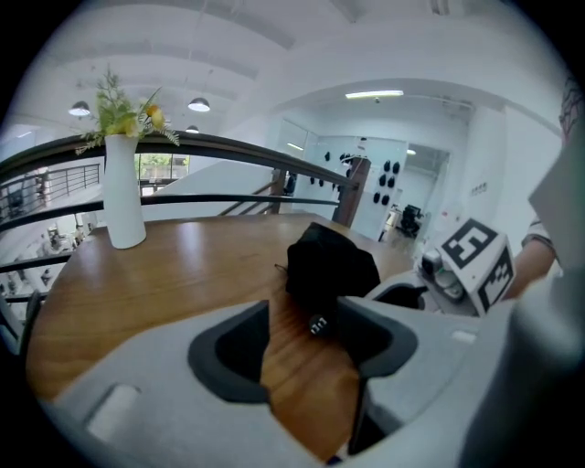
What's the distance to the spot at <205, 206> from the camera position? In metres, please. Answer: 1.624 m.
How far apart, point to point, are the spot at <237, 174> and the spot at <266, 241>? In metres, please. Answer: 1.930 m.
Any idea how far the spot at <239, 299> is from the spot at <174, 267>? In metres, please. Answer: 0.149 m.
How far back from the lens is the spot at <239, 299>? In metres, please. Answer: 0.192 m.
